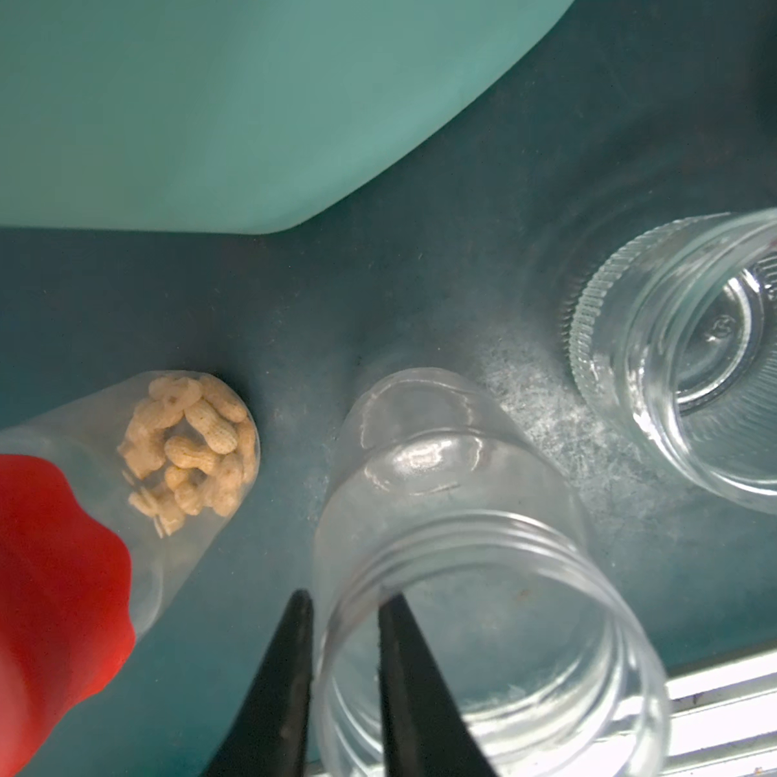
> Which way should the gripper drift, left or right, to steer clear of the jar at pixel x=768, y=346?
Left.
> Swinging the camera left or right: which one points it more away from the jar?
Left.
